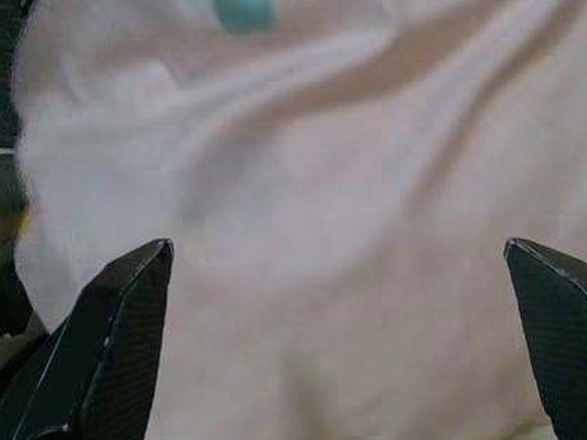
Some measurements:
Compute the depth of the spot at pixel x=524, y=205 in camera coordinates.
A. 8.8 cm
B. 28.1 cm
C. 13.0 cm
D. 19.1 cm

D

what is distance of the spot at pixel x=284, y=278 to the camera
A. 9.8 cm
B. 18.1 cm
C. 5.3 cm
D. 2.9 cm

B

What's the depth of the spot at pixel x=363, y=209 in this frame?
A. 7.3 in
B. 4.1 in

A

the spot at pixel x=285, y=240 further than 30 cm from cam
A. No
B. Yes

A

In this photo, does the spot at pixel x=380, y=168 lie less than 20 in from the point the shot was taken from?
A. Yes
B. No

A

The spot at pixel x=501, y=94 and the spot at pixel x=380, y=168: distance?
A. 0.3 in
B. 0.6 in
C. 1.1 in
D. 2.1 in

D

